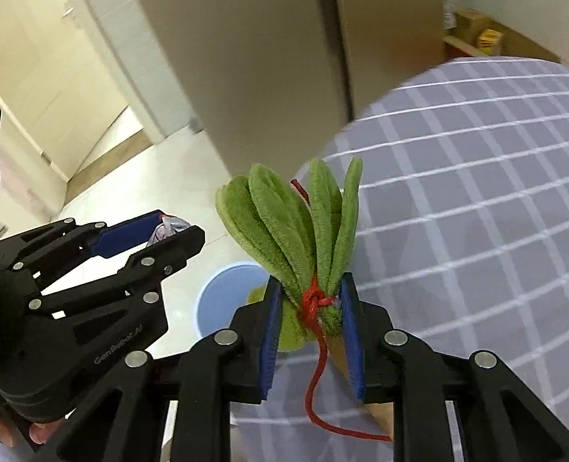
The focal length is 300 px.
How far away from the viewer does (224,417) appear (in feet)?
0.19

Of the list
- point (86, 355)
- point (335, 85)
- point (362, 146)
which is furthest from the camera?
point (335, 85)

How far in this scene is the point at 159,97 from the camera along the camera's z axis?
4.386 feet

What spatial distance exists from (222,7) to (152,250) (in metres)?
0.65

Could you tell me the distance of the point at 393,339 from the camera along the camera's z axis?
0.08 m

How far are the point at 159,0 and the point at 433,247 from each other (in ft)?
2.28

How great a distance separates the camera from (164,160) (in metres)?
1.43

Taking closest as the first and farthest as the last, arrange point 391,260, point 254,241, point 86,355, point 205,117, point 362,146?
1. point 86,355
2. point 254,241
3. point 391,260
4. point 362,146
5. point 205,117

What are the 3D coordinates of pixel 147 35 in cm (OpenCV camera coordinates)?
(-66.4, -87.8, 105.3)

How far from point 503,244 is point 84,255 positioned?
0.25 m

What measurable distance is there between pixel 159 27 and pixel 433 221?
2.241ft

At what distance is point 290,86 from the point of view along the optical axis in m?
0.77

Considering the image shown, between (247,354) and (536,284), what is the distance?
0.529ft

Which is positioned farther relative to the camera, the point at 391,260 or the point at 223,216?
the point at 391,260

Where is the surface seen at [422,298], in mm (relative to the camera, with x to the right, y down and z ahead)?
(73, 38, 144)

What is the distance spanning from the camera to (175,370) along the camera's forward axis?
74 millimetres

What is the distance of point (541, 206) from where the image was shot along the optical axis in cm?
14.4

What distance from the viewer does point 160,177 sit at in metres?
1.36

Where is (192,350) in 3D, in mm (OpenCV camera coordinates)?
(-26, 34, 76)

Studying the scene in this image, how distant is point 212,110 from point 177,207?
1.946ft

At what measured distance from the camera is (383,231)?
170mm

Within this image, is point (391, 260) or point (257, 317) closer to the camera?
point (257, 317)

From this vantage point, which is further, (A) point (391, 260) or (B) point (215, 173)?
(B) point (215, 173)
